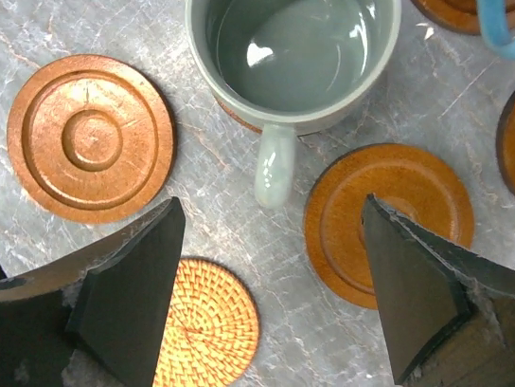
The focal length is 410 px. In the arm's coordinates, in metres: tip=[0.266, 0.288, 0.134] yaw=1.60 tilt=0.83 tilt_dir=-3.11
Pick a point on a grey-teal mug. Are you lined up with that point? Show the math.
Grey-teal mug: at (294, 21)
Spot straight below the gripper: (274, 193)
Gap right in the picture ≈ 0.013 m
Gap up in the picture ≈ 0.098 m
Picture right, in the arm's axes = (cos(yaw), sin(yaw)) = (cos(1.60), sin(1.60)) = (-0.029, 1.000)
Picture up, in the arm's axes = (-sin(yaw), cos(yaw)) = (-1.000, -0.029)
Move = gap right · picture right + gap up · picture up = 0.013 · (-0.029, 1.000) + 0.098 · (-1.000, -0.029) = (-0.098, 0.010) m
New position = tip + move = (0.266, 0.288) + (-0.098, 0.010) = (0.168, 0.298) m
Distance to move = √((-0.098)² + 0.010²) = 0.099 m
Lined up (within 0.02 m)? 0.099 ≥ 0.02, so no
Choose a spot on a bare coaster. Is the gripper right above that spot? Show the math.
Bare coaster: at (404, 180)
Spot straight below the gripper: (274, 193)
Gap right in the picture ≈ 0.083 m
Gap up in the picture ≈ -0.003 m
Picture right, in the arm's axes = (cos(yaw), sin(yaw)) = (cos(1.60), sin(1.60)) = (-0.029, 1.000)
Picture up, in the arm's axes = (-sin(yaw), cos(yaw)) = (-1.000, -0.029)
Move = gap right · picture right + gap up · picture up = 0.083 · (-0.029, 1.000) + (-0.003) · (-1.000, -0.029) = (0.001, 0.083) m
New position = tip + move = (0.266, 0.288) + (0.001, 0.083) = (0.267, 0.371) m
Distance to move = √(0.001² + 0.083²) = 0.083 m
Lined up (within 0.02 m)? 0.083 ≥ 0.02, so no
